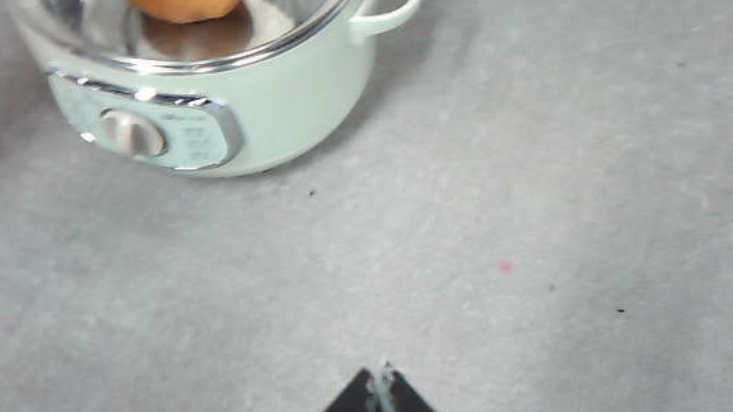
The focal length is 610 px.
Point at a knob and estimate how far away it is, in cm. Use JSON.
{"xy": [135, 135], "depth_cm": 38.3}
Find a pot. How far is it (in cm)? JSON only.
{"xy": [235, 94], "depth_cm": 37.2}
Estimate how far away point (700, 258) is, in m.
0.480
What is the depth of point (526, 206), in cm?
48.8
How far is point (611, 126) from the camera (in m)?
0.521
